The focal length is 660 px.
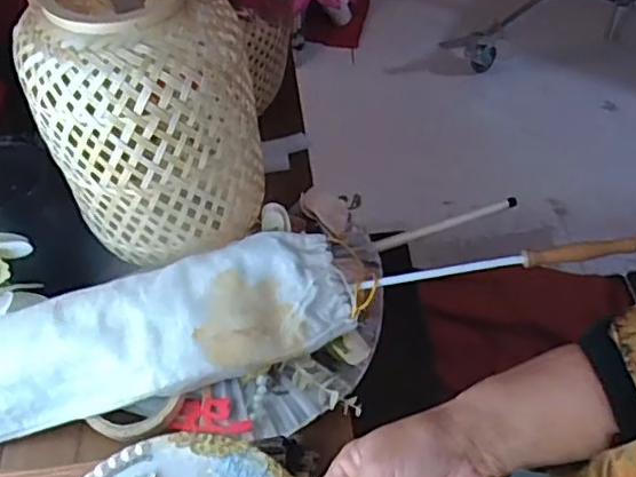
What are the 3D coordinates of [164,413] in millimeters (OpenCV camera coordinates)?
(-143, 163, 630)

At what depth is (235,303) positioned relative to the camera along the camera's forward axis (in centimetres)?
62.8

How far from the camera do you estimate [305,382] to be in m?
0.657

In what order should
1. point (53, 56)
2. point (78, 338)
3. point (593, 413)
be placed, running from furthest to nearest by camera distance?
1. point (78, 338)
2. point (53, 56)
3. point (593, 413)

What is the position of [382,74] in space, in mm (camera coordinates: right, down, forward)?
(226, -567, 2245)

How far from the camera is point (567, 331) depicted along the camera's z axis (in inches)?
61.74

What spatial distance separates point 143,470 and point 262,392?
20.7 centimetres

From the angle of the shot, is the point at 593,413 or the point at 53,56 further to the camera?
the point at 53,56

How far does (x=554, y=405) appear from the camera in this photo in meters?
0.414

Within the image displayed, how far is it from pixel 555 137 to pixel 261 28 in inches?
67.99

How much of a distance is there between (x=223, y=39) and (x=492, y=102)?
1.818 metres

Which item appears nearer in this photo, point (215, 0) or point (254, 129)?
point (215, 0)

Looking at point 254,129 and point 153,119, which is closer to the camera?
point 153,119

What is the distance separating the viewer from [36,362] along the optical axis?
24.91 inches

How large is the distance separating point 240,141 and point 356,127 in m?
1.730

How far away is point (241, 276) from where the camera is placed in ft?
2.080

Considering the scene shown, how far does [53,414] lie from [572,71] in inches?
78.91

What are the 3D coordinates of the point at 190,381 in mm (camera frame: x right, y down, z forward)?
(-118, 133, 626)

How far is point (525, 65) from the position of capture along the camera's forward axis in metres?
2.141

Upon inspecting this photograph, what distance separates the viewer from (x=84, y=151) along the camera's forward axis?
581 millimetres

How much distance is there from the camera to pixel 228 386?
654 mm

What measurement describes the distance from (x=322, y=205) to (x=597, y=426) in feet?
1.418

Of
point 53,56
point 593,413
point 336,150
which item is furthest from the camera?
point 336,150
